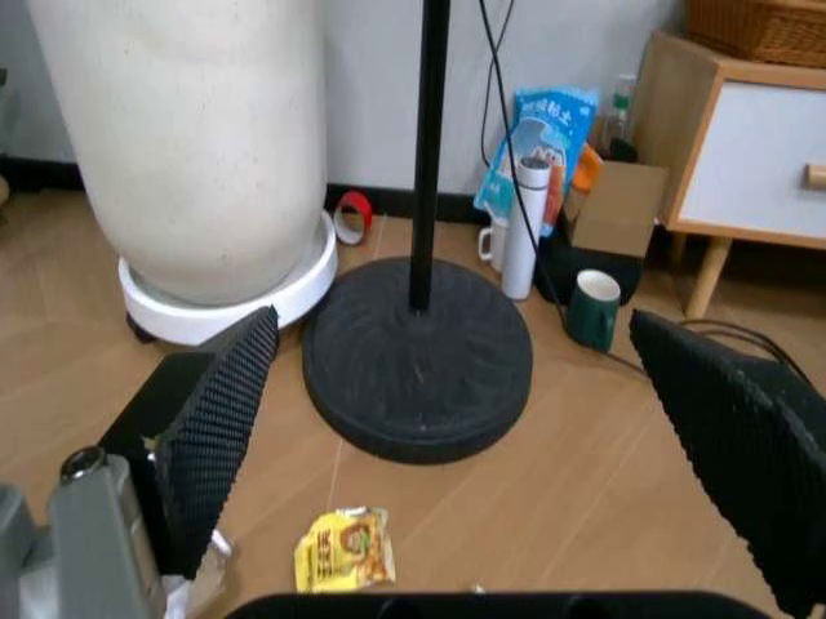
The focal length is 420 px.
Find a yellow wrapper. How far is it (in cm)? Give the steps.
Location: (345, 548)
Endpoints: (293, 555), (392, 545)
Size in pixels = sqrt((392 - 293)^2 + (555 - 545)^2) = 100 px
Real size: about 12.7 cm
Distance from the camera = focal length * real size / size in pixels = 420 * 12.7 / 100 = 53.3 cm
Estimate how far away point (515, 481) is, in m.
0.630
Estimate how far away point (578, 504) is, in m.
0.608
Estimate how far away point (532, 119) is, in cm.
94.5
